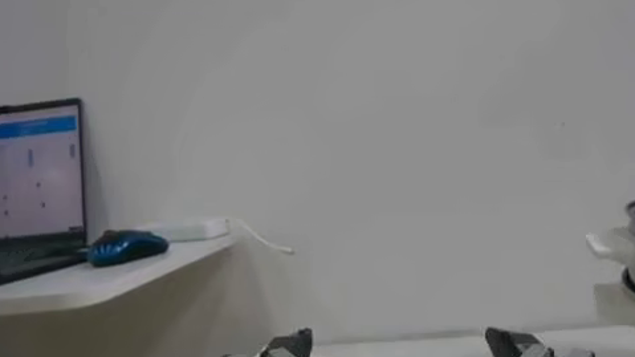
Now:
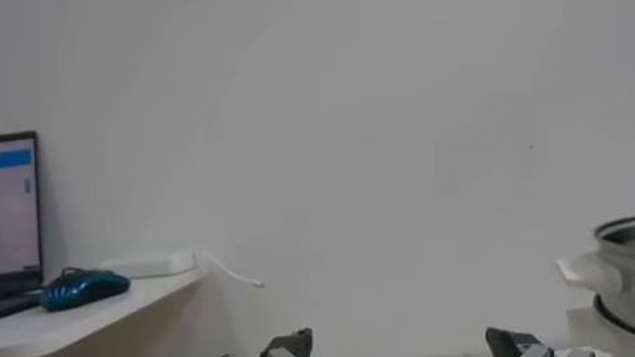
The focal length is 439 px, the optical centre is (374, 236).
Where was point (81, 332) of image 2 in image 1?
[126, 286]
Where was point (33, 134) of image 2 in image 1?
[77, 101]
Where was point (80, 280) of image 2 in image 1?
[122, 239]
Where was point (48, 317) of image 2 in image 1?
[95, 272]
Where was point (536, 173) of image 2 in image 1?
[568, 149]
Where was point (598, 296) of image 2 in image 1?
[627, 271]
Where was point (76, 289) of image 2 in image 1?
[119, 248]
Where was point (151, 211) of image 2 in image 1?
[187, 178]
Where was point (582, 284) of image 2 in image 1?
[611, 256]
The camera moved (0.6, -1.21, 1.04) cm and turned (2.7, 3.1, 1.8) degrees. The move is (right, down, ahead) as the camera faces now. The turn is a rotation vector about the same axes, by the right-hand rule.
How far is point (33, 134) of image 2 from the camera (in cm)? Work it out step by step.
In image 1: (77, 101)
Lens distortion: small
With the camera's turn undone = (77, 101) rotated by (-2.7, -3.1, -1.8) degrees = (41, 128)
Disparity in x = 41 − 33 = 8 px, too small to triangulate
Estimated depth ≈ 67.3 cm
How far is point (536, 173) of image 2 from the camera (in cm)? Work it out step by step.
In image 1: (568, 149)
Lens distortion: small
With the camera's turn undone = (568, 149) rotated by (-2.7, -3.1, -1.8) degrees = (536, 166)
Disparity in y = 166 − 173 = -7 px, too small to triangulate
Estimated depth ≈ 66.4 cm
